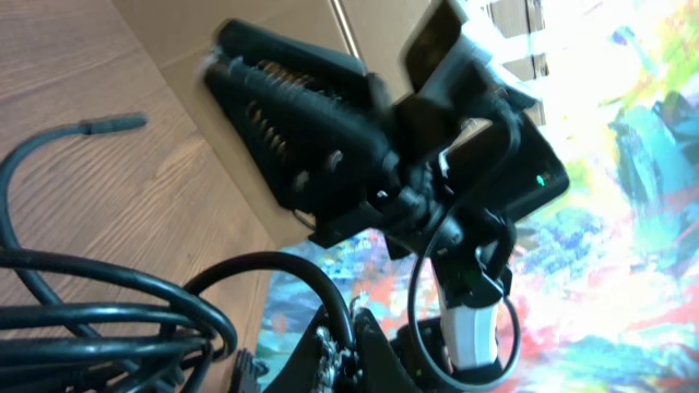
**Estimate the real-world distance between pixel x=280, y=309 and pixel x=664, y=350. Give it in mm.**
1649 millimeters.

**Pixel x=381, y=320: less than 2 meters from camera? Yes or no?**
Yes.

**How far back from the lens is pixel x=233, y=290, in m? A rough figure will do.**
0.80 meters.

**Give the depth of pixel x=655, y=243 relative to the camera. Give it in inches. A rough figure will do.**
47 inches.

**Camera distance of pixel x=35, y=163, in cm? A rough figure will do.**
47 centimeters.

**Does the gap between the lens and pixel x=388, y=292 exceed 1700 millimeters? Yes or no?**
No.

